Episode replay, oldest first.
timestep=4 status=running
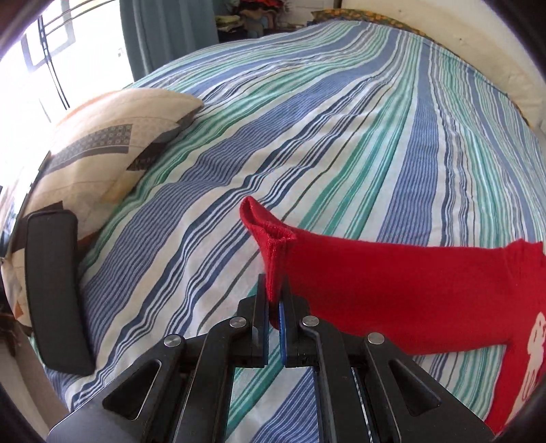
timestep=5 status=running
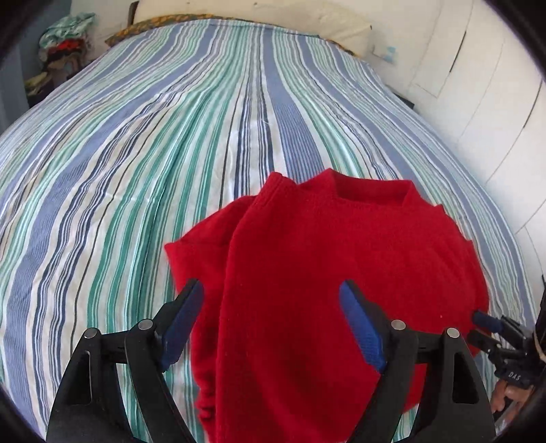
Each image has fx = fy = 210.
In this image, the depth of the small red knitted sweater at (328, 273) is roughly 16.8 centimeters.
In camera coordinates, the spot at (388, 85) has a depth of 130.2 centimeters.
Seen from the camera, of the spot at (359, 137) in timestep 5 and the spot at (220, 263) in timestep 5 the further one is the spot at (359, 137) in timestep 5.
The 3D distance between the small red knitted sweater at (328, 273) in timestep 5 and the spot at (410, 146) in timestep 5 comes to 47.8 centimeters.
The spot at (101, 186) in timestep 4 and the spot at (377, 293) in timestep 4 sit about 25.4 centimeters from each other.
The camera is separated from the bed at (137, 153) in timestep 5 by 22.6 centimeters.
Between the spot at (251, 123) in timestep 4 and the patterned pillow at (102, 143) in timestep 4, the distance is 17.9 centimeters.
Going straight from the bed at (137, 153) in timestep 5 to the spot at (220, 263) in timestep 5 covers 19.6 centimeters.
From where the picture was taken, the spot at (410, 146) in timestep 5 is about 43.2 centimeters away.
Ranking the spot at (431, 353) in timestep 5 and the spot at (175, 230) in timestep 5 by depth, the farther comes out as the spot at (175, 230) in timestep 5.
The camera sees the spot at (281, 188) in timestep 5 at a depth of 20.0 centimeters.
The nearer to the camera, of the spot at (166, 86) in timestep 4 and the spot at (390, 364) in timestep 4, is the spot at (390, 364) in timestep 4.
